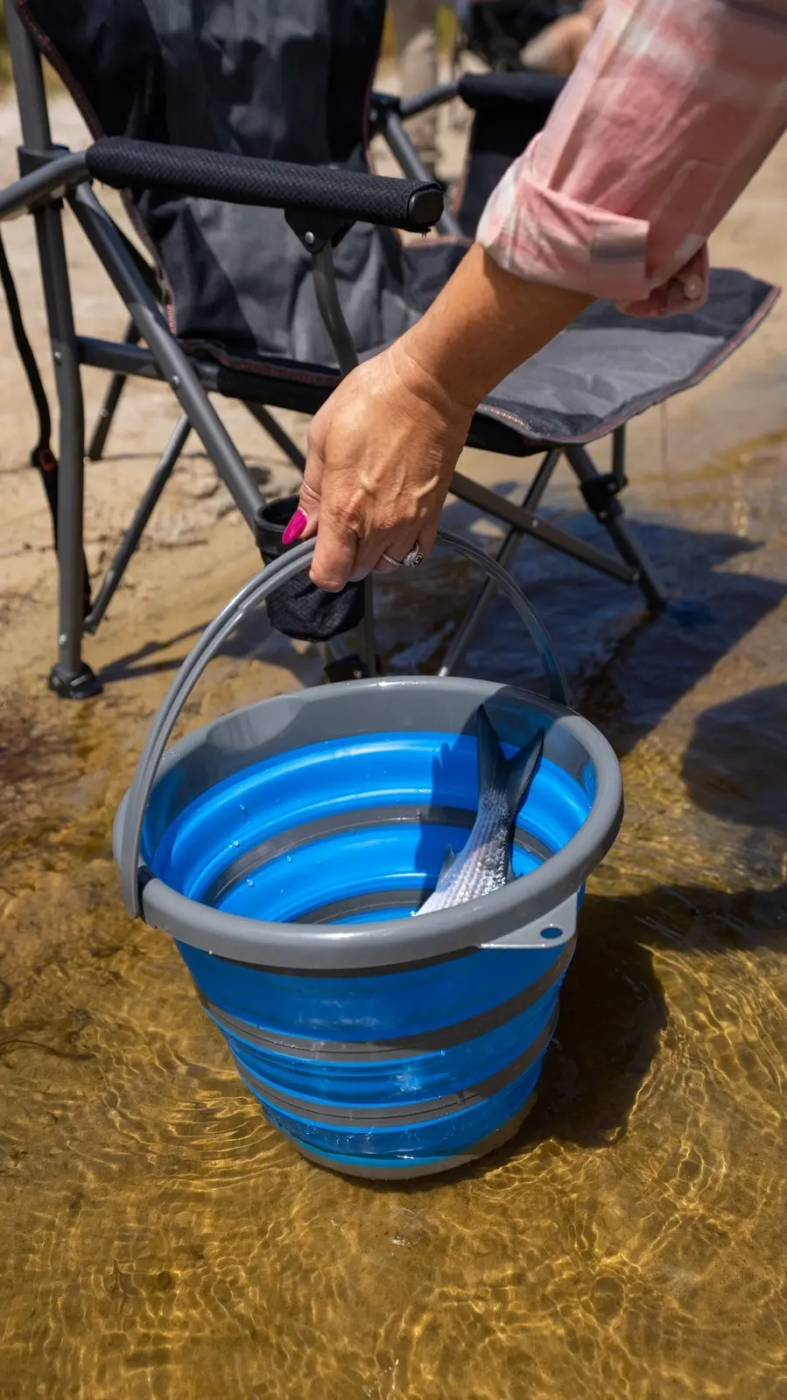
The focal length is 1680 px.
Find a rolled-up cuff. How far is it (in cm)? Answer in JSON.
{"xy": [577, 245], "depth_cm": 83.8}
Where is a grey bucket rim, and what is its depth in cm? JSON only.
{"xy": [398, 932], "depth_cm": 94.8}
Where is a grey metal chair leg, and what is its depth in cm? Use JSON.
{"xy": [69, 462], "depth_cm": 164.7}
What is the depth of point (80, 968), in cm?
136.4
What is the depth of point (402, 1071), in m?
1.038
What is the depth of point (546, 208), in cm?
83.8
